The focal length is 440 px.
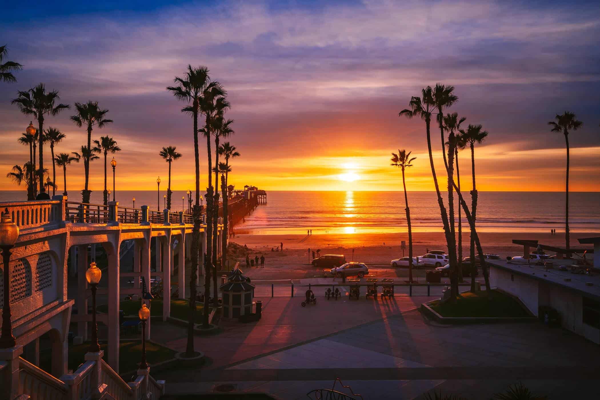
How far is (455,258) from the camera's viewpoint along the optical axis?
94.4 ft

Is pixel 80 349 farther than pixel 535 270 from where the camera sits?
No

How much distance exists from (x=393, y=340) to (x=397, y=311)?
6.81m

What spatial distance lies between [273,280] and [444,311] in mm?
17993

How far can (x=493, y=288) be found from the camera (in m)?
29.4

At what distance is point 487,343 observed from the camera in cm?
2002

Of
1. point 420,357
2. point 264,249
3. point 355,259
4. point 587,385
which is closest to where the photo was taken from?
point 587,385

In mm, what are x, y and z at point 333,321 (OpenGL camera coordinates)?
(1904, -6911, -24812)

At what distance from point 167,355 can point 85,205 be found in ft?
24.0

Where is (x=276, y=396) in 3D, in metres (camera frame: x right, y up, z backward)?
(-0.78, -6.47, -14.43)

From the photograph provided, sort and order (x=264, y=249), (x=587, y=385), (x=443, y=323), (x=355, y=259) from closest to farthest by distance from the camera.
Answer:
1. (x=587, y=385)
2. (x=443, y=323)
3. (x=355, y=259)
4. (x=264, y=249)

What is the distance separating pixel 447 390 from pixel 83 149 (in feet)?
153

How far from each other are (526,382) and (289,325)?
40.0ft

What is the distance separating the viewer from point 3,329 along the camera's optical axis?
668cm

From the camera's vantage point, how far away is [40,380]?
298 inches

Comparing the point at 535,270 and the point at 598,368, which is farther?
the point at 535,270

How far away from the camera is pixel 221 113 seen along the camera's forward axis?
98.1 ft

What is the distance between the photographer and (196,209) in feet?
86.3

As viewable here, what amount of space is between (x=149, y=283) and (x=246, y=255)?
37.0 m

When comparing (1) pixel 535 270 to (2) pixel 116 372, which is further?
(1) pixel 535 270

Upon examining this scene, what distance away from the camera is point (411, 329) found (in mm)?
22734

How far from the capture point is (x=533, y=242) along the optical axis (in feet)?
110

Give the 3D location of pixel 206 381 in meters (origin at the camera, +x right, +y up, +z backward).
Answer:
(-3.48, -6.73, -16.25)
